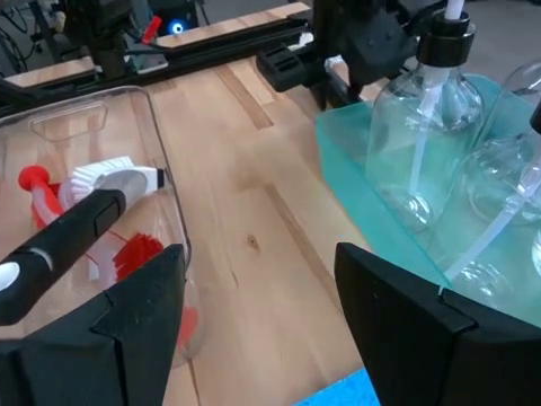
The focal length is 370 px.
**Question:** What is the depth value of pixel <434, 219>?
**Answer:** 13.7 inches

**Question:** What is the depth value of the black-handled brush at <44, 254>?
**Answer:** 8.7 inches

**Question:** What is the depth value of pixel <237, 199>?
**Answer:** 14.9 inches

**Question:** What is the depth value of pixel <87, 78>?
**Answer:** 22.0 inches

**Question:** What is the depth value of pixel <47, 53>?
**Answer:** 98.3 inches

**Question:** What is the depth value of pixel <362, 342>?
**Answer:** 3.6 inches

